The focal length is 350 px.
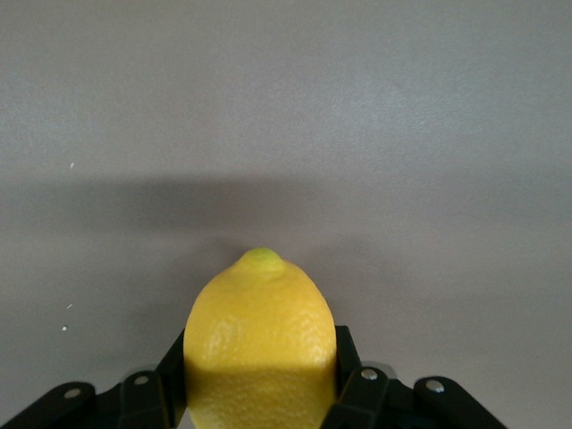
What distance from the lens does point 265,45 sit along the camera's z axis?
0.182 m

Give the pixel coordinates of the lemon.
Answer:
(260, 343)

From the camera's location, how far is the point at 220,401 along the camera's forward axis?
0.122 meters

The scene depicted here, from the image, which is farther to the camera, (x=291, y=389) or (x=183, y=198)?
(x=183, y=198)

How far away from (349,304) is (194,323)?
0.338 ft

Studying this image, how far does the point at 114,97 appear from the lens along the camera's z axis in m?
0.186

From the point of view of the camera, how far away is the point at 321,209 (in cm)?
19.6

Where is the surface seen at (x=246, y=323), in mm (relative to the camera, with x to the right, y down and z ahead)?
(-15, 39, 125)

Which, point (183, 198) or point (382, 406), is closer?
point (382, 406)

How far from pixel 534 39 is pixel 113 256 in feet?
0.854

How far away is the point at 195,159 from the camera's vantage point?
191 mm

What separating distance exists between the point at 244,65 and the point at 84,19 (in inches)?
3.42

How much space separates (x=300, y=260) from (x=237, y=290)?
0.239ft

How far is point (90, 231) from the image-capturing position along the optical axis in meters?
0.198

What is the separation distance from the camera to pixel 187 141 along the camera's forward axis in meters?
0.190

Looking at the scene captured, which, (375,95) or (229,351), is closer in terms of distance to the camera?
(229,351)

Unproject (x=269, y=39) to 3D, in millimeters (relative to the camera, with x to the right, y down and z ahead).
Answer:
(-10, -93, 181)

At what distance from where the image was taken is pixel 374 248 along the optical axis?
0.655 ft
